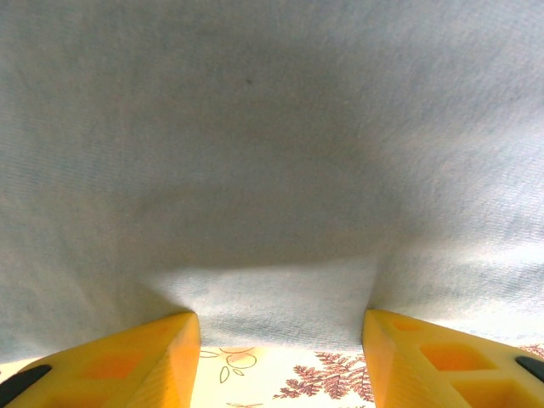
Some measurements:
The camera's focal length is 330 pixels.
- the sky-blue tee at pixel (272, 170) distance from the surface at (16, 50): 0.048m
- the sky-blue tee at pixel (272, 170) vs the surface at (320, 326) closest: The sky-blue tee at pixel (272, 170)
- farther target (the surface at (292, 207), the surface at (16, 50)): The surface at (292, 207)
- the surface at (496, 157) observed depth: 0.072m
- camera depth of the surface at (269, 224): 0.077m
